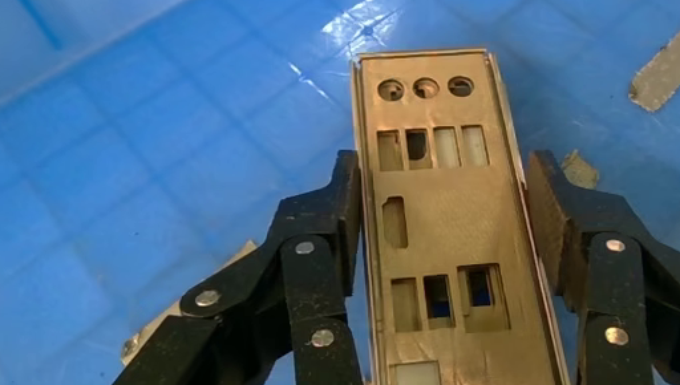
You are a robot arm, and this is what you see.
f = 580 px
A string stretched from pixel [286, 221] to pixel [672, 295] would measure 0.081 metres.
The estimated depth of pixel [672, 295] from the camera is 0.104 metres.
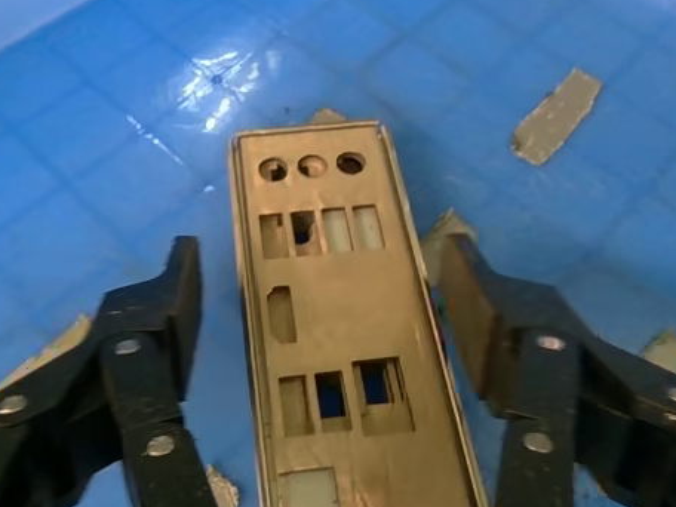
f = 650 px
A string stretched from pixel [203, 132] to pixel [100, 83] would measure 0.044 metres.
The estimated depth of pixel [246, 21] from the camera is 0.239 metres.
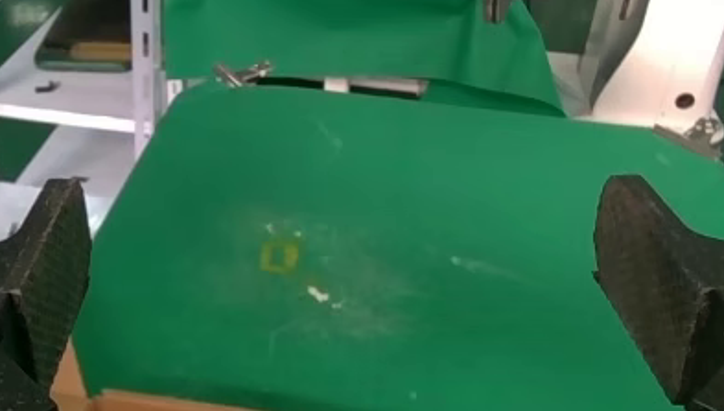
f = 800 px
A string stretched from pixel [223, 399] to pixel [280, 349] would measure 0.061 metres.
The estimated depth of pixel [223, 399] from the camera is 0.558 metres.
